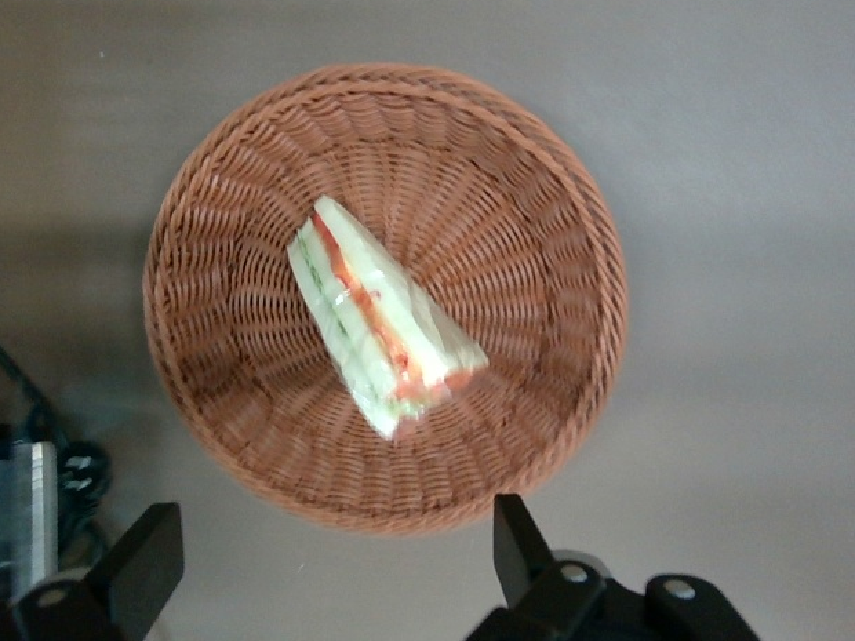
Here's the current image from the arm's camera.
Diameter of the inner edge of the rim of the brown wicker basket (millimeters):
274
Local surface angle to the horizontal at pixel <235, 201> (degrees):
62
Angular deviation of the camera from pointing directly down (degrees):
14
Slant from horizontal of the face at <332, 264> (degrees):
49
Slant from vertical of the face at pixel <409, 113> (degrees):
29
